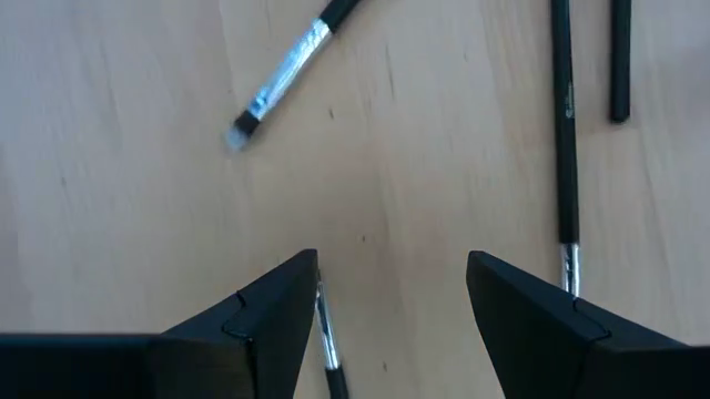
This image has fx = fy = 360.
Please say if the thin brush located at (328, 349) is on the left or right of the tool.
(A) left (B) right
(A) left
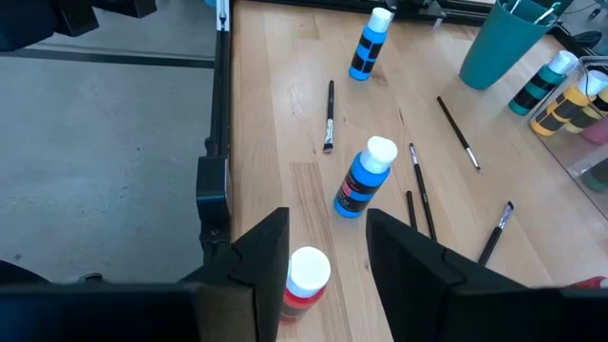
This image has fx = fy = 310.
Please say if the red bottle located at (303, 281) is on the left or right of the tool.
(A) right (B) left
(B) left
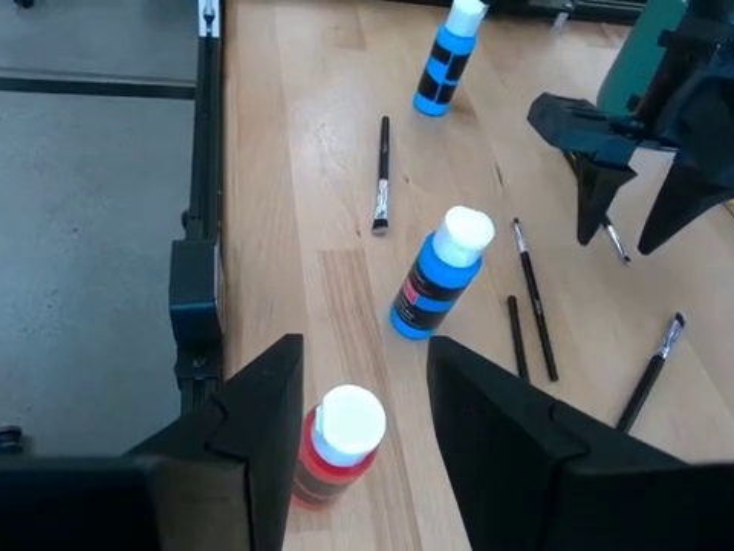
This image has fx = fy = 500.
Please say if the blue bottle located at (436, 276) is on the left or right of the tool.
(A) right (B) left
(A) right
